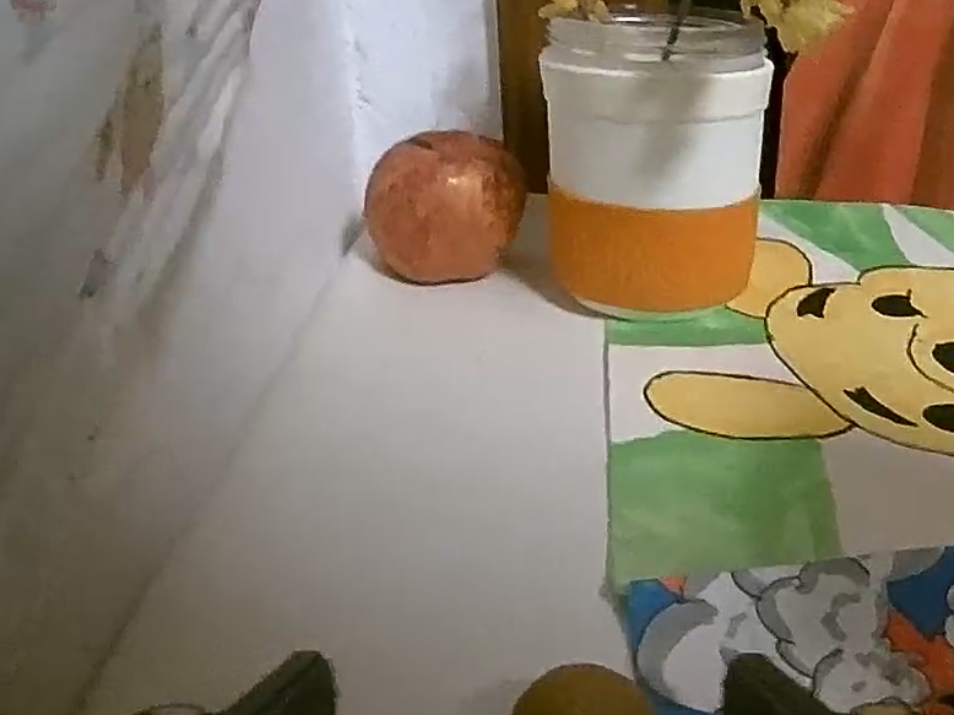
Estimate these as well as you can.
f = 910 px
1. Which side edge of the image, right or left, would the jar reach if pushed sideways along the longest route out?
left
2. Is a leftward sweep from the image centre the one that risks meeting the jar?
no
